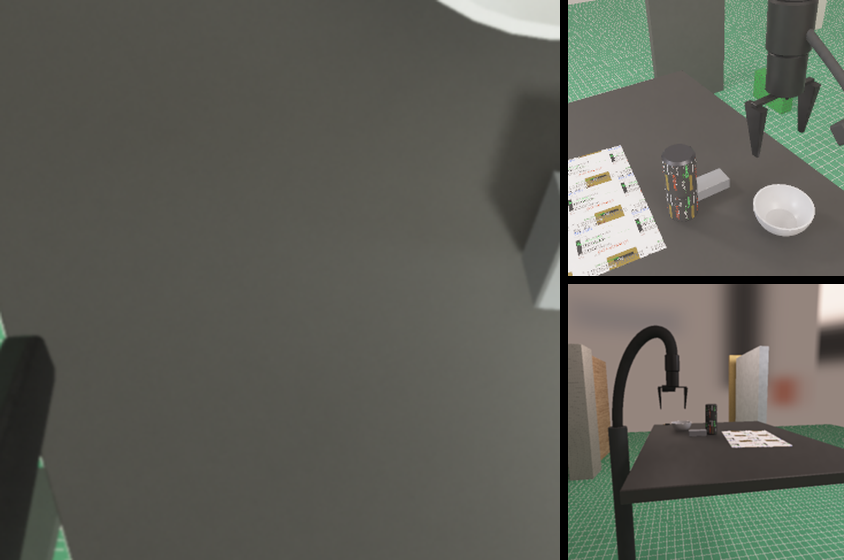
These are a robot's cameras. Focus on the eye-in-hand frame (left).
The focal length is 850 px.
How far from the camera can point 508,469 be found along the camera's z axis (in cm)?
36.4

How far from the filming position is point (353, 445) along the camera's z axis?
35.4cm

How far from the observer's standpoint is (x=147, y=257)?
27.8 centimetres

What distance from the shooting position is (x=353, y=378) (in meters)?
0.321

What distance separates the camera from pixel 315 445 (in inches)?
13.95

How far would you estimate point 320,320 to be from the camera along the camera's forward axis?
0.976 ft

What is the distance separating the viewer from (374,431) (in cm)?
34.6

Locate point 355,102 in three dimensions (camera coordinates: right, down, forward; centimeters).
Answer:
(2.1, -4.9, 23.2)

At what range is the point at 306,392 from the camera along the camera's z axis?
32.8 centimetres

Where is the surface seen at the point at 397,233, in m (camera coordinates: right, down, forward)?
(0.037, -0.015, 0.267)

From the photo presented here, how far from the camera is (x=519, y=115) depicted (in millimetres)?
233

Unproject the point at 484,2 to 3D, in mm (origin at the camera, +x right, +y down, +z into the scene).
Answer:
(41, -55, 167)

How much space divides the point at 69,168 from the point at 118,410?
12.2 centimetres
